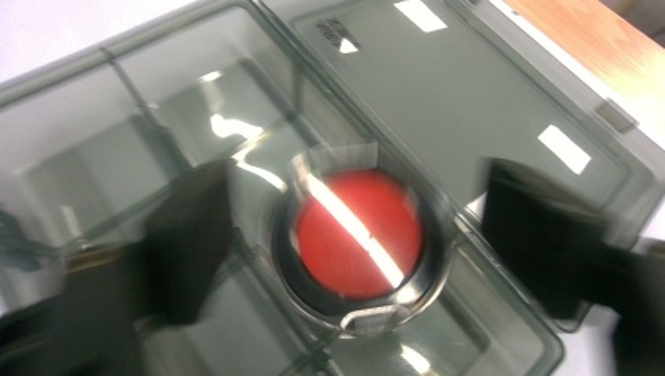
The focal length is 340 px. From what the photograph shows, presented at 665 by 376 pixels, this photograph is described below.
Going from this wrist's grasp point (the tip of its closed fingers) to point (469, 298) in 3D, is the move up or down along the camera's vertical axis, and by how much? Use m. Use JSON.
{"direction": "down", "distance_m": 0.043}

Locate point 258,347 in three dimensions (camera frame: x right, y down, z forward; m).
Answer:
(-0.030, 0.064, 0.137)

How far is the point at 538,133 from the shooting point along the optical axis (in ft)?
0.623

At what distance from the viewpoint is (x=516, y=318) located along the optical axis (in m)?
0.152

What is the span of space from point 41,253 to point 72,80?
0.301ft

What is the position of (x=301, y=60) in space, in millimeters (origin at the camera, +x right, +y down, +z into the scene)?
(-17, -73, 195)

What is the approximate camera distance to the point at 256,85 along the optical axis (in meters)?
0.186

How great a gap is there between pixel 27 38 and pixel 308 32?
0.153m

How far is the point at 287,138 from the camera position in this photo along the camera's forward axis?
17.6cm

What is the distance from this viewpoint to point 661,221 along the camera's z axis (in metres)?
0.178

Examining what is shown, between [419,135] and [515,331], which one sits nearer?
[515,331]

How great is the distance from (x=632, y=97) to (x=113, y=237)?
1.087 feet

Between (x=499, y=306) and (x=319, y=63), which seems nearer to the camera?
(x=499, y=306)

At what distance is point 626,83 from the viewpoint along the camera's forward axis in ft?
0.798

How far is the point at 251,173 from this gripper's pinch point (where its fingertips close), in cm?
7.4

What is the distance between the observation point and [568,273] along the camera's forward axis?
6.4 centimetres

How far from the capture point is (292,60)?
0.638ft

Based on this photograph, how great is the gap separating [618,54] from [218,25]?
288 mm

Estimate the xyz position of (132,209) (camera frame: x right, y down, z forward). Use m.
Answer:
(-0.091, 0.010, 0.154)

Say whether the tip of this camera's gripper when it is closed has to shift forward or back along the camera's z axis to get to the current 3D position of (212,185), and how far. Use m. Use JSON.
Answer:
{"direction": "back", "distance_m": 0.038}

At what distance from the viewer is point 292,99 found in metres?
0.184

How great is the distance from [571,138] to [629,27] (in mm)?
162

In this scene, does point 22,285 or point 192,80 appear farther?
point 192,80

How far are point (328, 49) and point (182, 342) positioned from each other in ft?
0.550

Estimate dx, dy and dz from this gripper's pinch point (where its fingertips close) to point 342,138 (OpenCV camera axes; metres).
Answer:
(-0.003, -0.032, 0.065)
